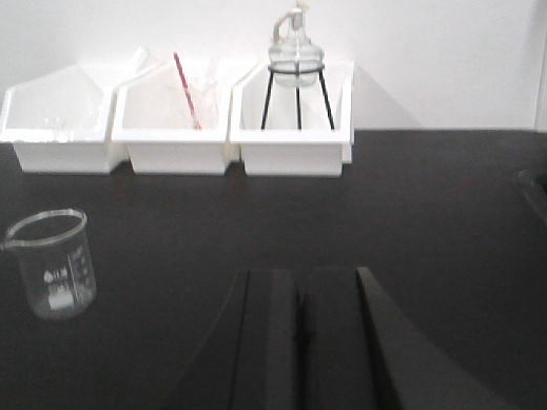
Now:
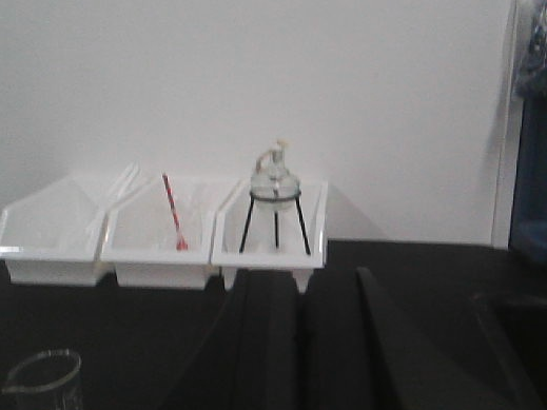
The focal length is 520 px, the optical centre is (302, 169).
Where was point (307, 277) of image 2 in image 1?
[335, 157]
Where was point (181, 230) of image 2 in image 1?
[197, 116]
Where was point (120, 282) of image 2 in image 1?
[136, 169]
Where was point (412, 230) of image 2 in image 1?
[447, 113]
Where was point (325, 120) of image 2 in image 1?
out of view
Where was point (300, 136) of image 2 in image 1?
[323, 9]
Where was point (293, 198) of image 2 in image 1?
[316, 71]
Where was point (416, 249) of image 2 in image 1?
[451, 132]
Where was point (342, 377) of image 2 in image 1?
on the gripper
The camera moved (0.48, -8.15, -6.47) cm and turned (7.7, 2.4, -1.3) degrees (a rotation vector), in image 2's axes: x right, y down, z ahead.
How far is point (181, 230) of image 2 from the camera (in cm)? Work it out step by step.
In image 1: (197, 116)
Lens distortion: small
Without the rotation = (197, 116) rotated by (-7.7, -2.4, 1.3) degrees = (175, 183)
Shift in y = 183 − 230 = -47 px
Pixels from centre = 183 − 169 = 14 px
Depth = (focal length × move down − pixels from centre × move ahead) ÷ shift = (520 × (-8.15) − 14 × (-6.47)) ÷ (-47) = (-4238 − (-90.58)) ÷ (-47) = -4147.42 ÷ (-47) = 88.2 cm
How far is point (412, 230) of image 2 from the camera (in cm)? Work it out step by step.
In image 1: (447, 113)
Lens distortion: small
Without the rotation = (447, 113) rotated by (-7.7, -2.4, 1.3) degrees = (424, 186)
Shift in y = 186 − 230 = -44 px
Pixels from centre = 186 − 169 = 17 px
Depth = (focal length × move down − pixels from centre × move ahead) ÷ shift = (520 × (-8.15) − 17 × (-6.47)) ÷ (-44) = (-4238 − (-109.99)) ÷ (-44) = -4128.01 ÷ (-44) = 93.8 cm
